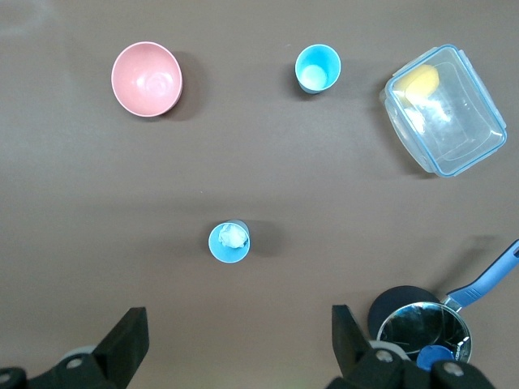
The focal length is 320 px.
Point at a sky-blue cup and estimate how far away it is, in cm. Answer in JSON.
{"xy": [225, 254], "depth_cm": 61.3}
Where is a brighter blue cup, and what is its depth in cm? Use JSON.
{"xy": [318, 64], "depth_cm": 58.9}
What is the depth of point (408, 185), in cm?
61.9
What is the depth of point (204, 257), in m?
0.671
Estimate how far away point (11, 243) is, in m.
0.699
